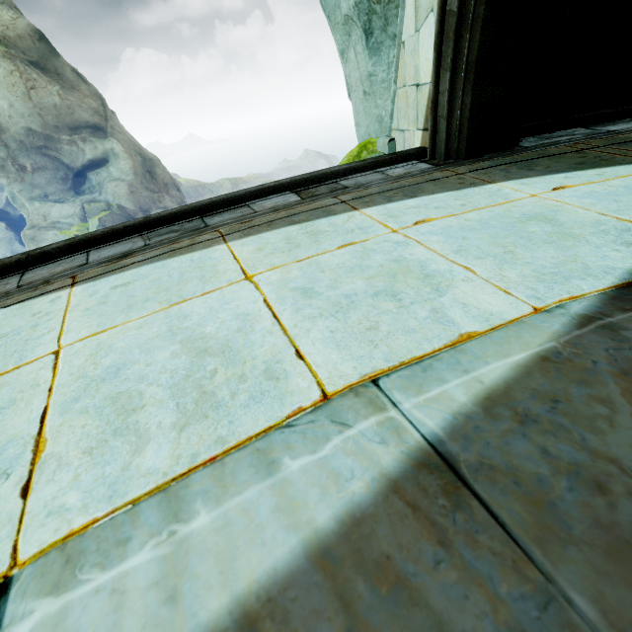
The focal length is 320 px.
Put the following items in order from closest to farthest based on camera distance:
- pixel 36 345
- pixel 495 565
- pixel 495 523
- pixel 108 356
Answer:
pixel 495 565 < pixel 495 523 < pixel 108 356 < pixel 36 345

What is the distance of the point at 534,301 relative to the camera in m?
1.01

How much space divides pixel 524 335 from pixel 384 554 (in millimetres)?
693

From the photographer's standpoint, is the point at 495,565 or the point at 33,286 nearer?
the point at 495,565

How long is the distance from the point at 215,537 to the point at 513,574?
506mm

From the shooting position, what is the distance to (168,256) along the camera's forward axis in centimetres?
212

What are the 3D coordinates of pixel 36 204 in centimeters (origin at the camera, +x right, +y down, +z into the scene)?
(-2787, -1106, 3145)

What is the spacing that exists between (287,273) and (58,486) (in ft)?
3.63

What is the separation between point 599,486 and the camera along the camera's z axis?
0.55 metres

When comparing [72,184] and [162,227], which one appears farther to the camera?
[72,184]

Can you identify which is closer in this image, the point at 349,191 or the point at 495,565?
the point at 495,565

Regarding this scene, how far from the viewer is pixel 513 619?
1.45 ft

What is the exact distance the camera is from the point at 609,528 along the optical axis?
0.50m

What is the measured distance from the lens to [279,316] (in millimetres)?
1220

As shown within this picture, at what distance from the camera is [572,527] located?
514mm

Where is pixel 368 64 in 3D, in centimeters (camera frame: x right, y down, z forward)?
(80, -379, 476)

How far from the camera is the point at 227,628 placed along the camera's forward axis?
488mm

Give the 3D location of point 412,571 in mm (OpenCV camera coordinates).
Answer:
(154, 408, 505)

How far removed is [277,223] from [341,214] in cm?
46

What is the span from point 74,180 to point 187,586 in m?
44.2

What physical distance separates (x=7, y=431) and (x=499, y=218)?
216cm

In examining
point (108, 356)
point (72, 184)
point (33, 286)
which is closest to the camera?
point (108, 356)

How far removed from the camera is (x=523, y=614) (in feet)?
1.45
